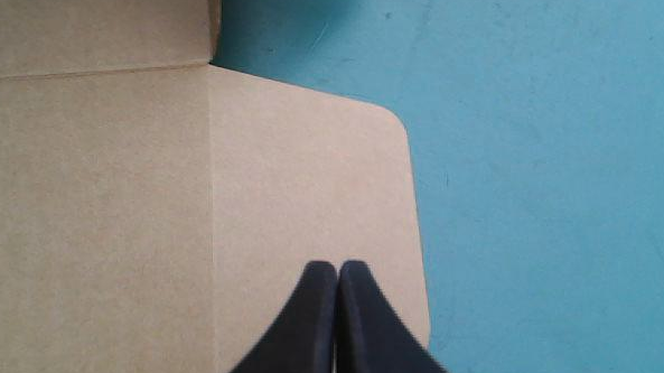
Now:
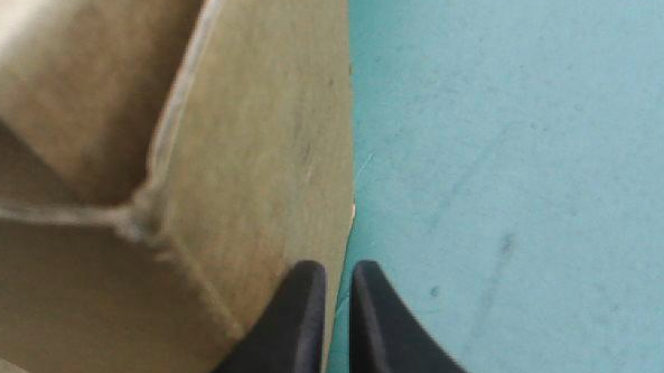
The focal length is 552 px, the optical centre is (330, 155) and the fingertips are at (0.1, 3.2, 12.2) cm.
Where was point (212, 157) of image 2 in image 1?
out of view
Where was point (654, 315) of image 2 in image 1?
[532, 18]
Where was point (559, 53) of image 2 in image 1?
out of view
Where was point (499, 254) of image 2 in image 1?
out of view
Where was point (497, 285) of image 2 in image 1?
[431, 8]
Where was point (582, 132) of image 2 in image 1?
out of view
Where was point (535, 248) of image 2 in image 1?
out of view
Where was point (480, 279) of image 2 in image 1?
[419, 5]
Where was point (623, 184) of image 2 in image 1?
out of view
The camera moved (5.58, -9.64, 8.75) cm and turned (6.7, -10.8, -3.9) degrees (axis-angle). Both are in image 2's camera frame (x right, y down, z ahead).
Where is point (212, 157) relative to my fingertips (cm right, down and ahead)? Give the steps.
In image 1: out of view, so can't triangulate
Estimated depth ≈ 7.7 cm
Right of the camera = (x - centre x) * depth / focal length = (212 - 330) * 7.7 / 552 = -1.6 cm
Down from the camera = (y - centre y) * depth / focal length = (157 - 155) * 7.7 / 552 = 0.0 cm
From the fingertips = (right, down, depth) - fingertips = (-1.6, 0.0, 7.7) - (0.1, 3.2, 12.2) = (-1.7, -3.2, -4.5) cm
If I closed now, would that point be between the fingertips? no
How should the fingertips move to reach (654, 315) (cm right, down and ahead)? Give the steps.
In image 1: (532, 18)
Lens distortion: small
With the camera's turn undone = (532, 18) rotated by (-6.7, 10.8, 3.9) degrees = (662, 94)
Disparity in y = 94 - 315 = -221 px
Pixels from centre = 94 - 155 = -61 px
Depth = (focal length * move down - pixels from centre * move ahead) / disparity = (552 * (-9.64) - (-61) * 8.75) / (-221) = (-5321.28 - (-533.75)) / (-221) = -4787.53 / (-221) = 21.7 cm
Right of the camera ≈ 12.6 cm
Down from the camera ≈ 6.2 cm
From the fingertips = (right, down, depth) - fingertips = (12.6, 6.2, 21.7) - (0.1, 3.2, 12.2) = (12.5, 3.0, 9.5) cm
If I closed now, would that point be between the fingertips? no
